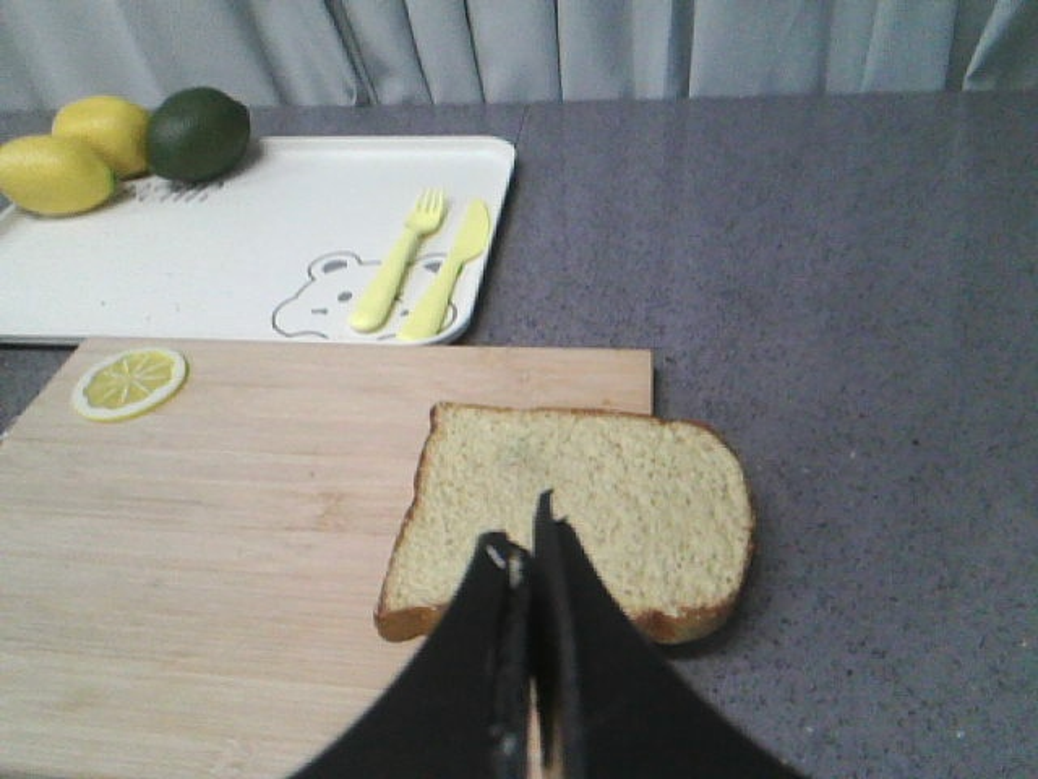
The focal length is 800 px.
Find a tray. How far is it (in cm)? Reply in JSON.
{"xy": [265, 252], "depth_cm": 55.4}
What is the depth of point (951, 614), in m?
0.317
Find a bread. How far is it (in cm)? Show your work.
Location: (651, 490)
Opposite edges: (403, 522), (753, 524)
Apparent size = √((753 - 403)² + (524 - 522)²) = 350 px
Actual size ≈ 14.1 cm
Depth = focal length × actual size / apparent size = 800 × 14.1 / 350 = 32.2 cm
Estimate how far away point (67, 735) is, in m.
0.292
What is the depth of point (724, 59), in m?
0.684
